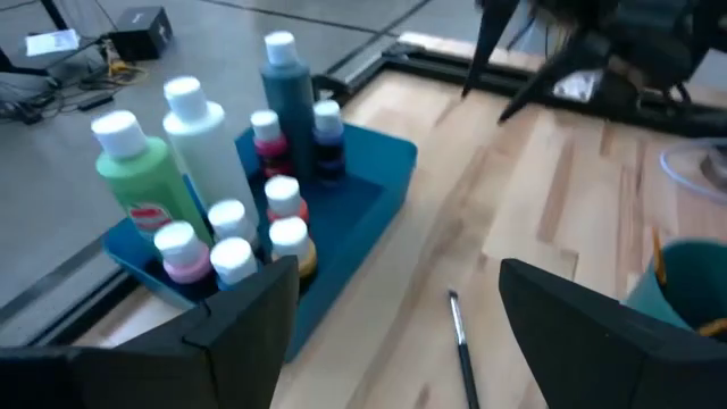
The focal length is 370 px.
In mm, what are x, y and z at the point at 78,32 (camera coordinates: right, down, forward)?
(-2105, -1288, 2664)

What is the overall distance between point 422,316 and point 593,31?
0.252m

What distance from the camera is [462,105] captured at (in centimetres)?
57.3

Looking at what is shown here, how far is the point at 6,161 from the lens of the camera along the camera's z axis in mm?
1871

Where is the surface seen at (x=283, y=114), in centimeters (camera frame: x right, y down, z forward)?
(-8.6, -9.7, 38.0)

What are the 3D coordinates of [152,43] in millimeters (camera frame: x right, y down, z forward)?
(-1564, -1204, 2665)

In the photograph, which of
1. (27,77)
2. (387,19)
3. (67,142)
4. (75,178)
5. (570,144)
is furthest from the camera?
(387,19)

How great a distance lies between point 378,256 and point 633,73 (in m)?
0.253

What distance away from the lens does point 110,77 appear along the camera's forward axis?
2490 mm

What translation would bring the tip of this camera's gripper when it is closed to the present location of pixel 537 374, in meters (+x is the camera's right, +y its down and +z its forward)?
(0.031, 0.021, -0.021)

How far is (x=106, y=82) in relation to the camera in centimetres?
245.5

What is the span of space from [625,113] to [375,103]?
362mm

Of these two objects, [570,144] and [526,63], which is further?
[526,63]

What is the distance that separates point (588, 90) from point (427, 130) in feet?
0.843

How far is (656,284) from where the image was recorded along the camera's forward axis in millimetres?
198

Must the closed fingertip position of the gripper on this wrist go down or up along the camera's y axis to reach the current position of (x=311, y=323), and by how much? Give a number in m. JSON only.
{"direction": "down", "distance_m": 0.074}

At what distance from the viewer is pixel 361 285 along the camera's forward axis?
345mm

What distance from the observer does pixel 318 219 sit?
40.6cm

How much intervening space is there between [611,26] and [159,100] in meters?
2.581

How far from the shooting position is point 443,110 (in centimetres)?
56.1

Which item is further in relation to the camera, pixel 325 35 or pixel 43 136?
pixel 325 35

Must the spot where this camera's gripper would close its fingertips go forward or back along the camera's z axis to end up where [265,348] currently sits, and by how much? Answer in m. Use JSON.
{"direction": "back", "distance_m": 0.027}

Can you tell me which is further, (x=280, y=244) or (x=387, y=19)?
(x=387, y=19)

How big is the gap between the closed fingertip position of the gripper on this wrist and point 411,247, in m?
0.270

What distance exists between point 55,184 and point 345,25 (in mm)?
2416

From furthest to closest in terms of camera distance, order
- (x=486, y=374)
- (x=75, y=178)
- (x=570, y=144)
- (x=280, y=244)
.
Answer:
(x=75, y=178) → (x=570, y=144) → (x=486, y=374) → (x=280, y=244)

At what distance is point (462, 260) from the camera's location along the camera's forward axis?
1.193 feet
